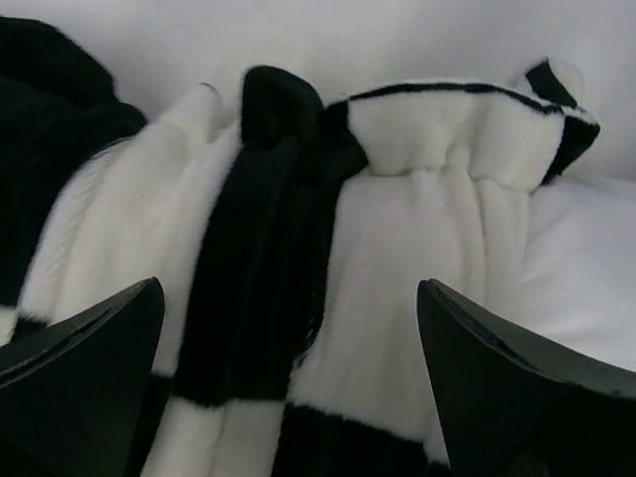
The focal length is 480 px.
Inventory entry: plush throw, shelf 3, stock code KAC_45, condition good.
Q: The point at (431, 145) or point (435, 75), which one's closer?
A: The point at (431, 145).
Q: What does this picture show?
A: A crumpled, soft black-and-white fabric lies on a plain white surface, with two dark gripper fingers reaching in from the bottom.
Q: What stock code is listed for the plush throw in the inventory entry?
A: The stock code listed is KAC_45.
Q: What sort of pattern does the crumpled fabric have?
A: Broad contrasting stripes or blocks
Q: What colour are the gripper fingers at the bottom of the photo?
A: Black or very dark grey
